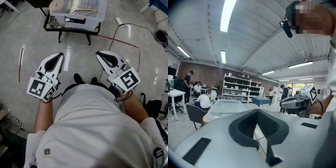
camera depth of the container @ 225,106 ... 0.9m
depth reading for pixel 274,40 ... 1.3m
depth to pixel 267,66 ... 3.3m
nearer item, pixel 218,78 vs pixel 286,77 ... pixel 218,78
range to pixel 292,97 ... 0.2m
